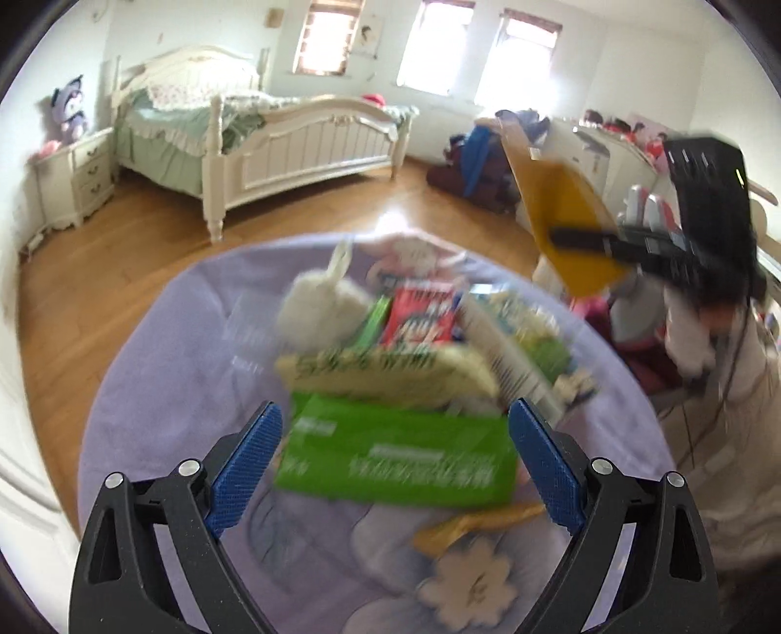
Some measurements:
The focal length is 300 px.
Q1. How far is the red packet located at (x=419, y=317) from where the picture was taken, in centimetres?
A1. 23.1 centimetres

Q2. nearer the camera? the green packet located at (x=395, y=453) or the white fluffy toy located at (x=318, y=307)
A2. the green packet

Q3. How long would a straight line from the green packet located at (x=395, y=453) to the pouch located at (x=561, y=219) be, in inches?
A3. 7.4 inches

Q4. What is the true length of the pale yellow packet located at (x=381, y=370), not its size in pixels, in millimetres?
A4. 129 millimetres

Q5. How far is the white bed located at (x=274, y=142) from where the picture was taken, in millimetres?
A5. 1209 millimetres

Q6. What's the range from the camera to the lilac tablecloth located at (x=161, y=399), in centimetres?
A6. 15.9 centimetres

